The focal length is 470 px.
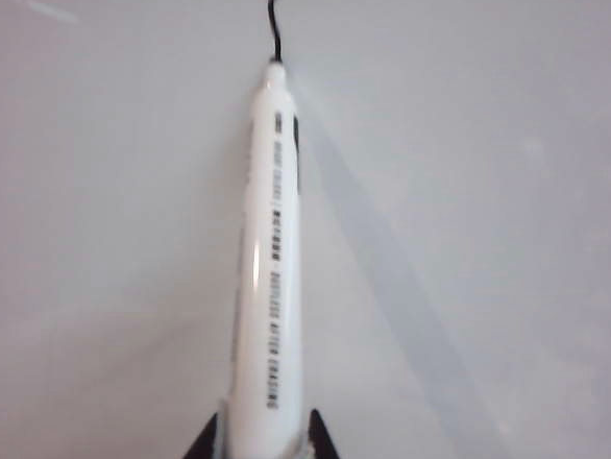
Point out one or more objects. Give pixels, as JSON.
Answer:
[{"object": "marker pen", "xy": [271, 288]}]

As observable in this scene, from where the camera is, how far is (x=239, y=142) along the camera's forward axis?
0.576 ft

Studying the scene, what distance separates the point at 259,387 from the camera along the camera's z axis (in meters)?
0.095

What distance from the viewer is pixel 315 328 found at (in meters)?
0.171

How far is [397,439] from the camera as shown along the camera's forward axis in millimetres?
163

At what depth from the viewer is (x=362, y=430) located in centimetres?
16.7

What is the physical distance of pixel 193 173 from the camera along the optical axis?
0.181 meters

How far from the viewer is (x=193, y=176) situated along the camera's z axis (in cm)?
18.1

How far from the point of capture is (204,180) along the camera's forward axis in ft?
0.591
